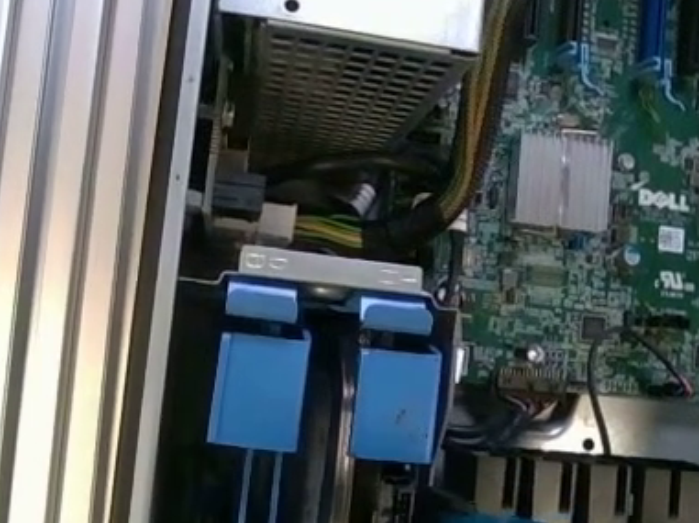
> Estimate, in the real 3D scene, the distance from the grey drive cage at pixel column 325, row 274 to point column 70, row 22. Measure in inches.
8.7
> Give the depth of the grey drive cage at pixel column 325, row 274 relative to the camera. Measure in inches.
6.7
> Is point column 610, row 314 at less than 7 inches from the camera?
no
